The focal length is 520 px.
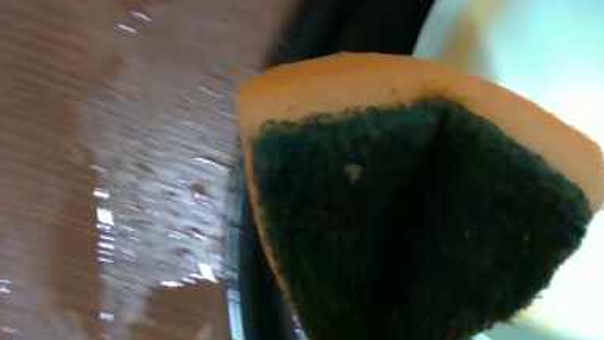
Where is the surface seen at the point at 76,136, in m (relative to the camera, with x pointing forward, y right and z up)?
(0.185, -0.075, 0.011)

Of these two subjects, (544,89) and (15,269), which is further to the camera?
(15,269)

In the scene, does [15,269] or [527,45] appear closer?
[527,45]

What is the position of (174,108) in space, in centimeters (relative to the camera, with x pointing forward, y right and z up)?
(18.1, -4.2, 2.1)

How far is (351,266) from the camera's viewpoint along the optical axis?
6.9cm

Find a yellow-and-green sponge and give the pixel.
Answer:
(415, 214)

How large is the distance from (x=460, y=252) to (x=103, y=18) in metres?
0.148

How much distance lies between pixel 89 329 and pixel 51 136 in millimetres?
75

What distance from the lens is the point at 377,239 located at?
7.0 centimetres

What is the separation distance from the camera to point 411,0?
16.4 centimetres

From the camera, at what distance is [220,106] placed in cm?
17.9

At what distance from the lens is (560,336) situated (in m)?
0.189

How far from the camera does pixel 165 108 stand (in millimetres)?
181

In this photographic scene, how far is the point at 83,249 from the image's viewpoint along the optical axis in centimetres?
19.7

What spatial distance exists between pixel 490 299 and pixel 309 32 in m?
0.123

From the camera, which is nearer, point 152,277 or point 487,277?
point 487,277

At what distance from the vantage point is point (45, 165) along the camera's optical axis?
188 millimetres

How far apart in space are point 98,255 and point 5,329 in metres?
0.048
